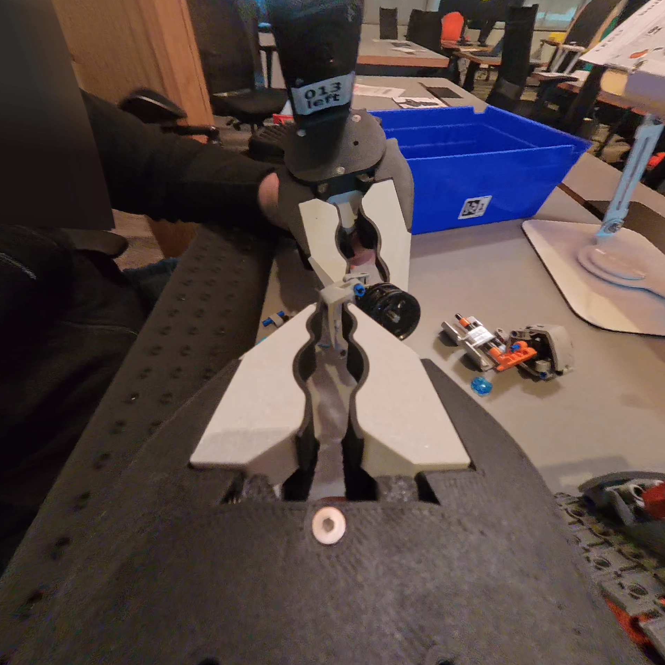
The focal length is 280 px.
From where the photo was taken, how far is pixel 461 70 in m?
4.070

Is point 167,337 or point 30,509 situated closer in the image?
point 167,337

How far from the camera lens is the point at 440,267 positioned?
0.352m

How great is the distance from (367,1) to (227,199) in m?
6.984

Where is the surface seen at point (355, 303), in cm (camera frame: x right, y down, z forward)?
(1.3, -1.6, 15.4)

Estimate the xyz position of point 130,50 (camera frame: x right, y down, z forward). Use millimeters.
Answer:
(-338, -473, 469)

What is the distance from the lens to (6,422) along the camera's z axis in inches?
9.10

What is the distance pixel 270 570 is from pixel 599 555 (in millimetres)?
156

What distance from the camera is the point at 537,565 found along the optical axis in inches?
1.90

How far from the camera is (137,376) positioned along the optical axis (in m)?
0.216

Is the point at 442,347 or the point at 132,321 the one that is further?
the point at 132,321

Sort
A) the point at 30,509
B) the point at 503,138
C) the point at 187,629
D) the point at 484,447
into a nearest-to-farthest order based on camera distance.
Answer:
1. the point at 187,629
2. the point at 484,447
3. the point at 30,509
4. the point at 503,138

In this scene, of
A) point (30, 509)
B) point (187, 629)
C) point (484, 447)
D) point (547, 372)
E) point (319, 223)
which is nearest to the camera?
point (187, 629)

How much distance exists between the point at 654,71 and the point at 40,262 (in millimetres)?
600

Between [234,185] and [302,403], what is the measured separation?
1.060 ft

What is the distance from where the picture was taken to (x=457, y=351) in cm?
26.6

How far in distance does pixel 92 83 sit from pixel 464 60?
552.2 centimetres

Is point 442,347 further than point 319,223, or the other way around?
point 442,347

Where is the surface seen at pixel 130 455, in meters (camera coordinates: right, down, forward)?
(-0.128, 0.078, 0.178)

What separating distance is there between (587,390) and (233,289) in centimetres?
33.5

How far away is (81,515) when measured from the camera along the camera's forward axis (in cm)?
15.7

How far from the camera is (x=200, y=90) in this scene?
596 mm

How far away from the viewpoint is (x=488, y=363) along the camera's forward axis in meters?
0.254
